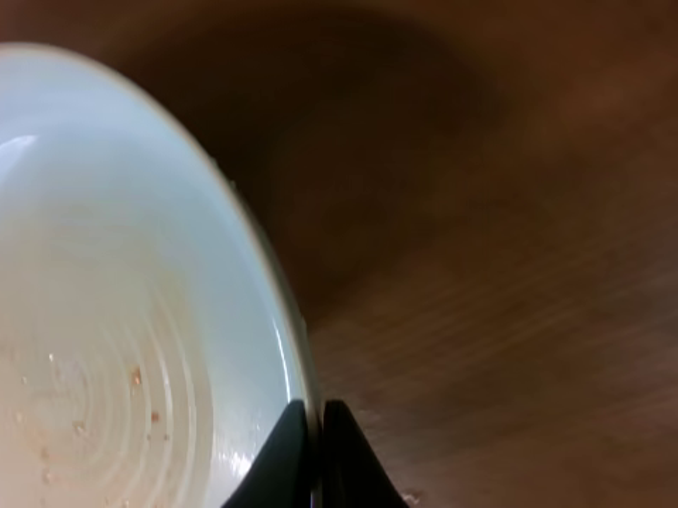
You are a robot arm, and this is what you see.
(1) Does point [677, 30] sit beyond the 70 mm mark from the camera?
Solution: Yes
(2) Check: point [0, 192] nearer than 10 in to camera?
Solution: Yes
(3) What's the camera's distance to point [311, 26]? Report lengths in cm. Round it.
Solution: Roughly 15 cm.
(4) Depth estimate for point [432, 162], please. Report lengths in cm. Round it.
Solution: It's roughly 15 cm from the lens.
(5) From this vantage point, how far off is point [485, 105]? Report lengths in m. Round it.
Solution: The camera is 0.14 m from point [485, 105].
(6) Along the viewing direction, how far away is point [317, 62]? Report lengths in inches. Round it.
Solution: About 6 in from the camera.
